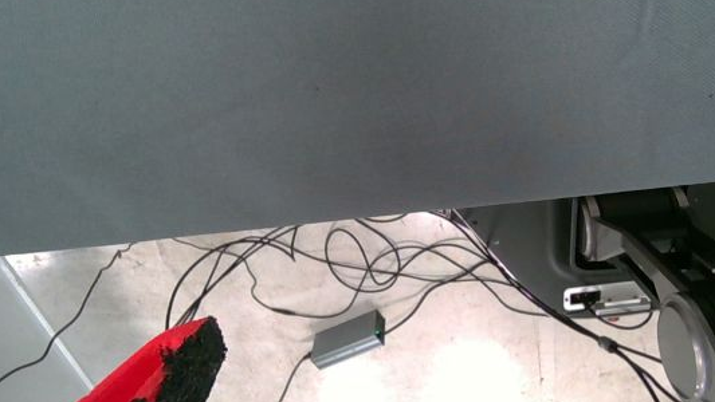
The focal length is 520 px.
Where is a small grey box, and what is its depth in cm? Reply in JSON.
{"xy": [360, 334], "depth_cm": 149.1}
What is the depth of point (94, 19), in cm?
18.7
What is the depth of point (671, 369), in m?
0.579
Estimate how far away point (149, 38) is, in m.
0.192
